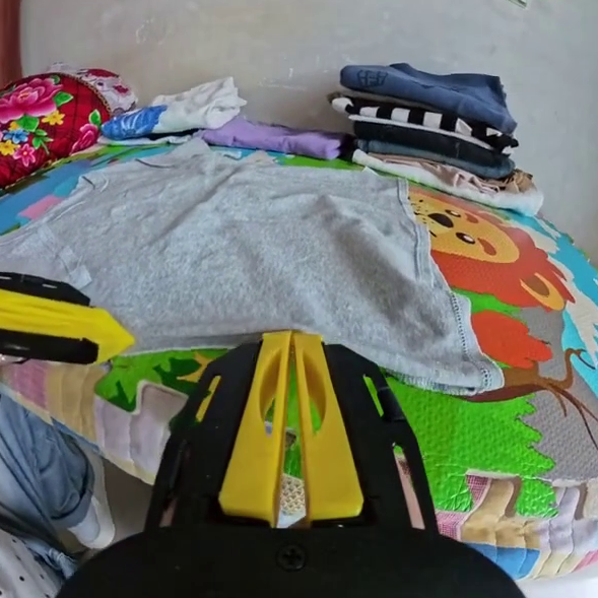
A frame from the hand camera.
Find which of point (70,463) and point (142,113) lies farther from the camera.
Point (142,113).
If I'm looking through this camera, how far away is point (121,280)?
Approximately 286 mm.
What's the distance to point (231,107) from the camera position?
Approximately 880 mm.
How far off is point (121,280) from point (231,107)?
Approximately 884 mm.
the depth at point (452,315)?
Approximately 265 mm.
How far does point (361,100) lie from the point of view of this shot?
Approximately 670 mm.
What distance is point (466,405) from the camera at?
Approximately 204 mm.
